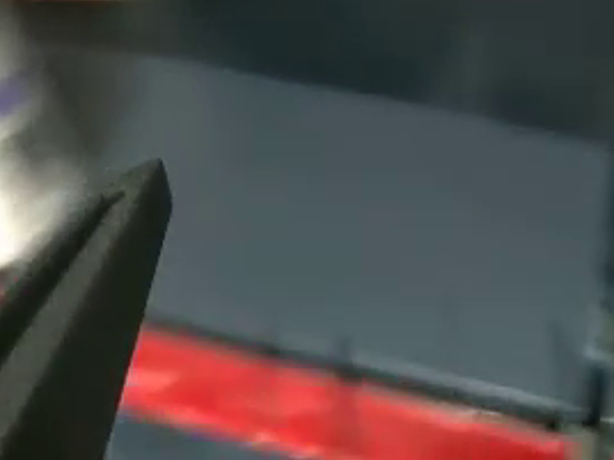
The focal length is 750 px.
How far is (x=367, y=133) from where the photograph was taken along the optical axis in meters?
0.35

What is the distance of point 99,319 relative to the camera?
9.8cm

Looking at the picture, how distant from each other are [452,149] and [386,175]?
0.110ft

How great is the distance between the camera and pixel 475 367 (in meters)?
0.28

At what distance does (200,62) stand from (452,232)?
0.17 meters

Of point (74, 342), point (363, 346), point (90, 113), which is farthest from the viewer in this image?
point (90, 113)

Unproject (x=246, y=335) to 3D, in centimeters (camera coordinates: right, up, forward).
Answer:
(-2.3, -4.2, 30.4)

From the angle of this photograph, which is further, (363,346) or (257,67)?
(257,67)

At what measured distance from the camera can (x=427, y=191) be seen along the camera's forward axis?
1.080 ft

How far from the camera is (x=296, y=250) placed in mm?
322

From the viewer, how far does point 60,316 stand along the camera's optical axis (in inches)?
3.59

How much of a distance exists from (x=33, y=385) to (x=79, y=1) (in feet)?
1.30

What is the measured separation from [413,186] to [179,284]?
0.359ft

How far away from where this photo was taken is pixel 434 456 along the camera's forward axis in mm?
288

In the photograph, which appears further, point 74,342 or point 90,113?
point 90,113

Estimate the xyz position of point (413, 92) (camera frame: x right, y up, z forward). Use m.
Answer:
(0.053, 0.068, 0.362)

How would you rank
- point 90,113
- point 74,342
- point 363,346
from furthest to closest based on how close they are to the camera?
point 90,113
point 363,346
point 74,342

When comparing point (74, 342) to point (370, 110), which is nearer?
point (74, 342)

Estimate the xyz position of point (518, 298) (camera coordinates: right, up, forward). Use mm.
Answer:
(86, -28, 294)

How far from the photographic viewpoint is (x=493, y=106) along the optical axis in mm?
351

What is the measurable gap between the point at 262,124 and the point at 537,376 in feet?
0.57

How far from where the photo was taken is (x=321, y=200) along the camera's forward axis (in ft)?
1.10

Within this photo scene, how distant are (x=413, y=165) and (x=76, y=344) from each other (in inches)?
10.30
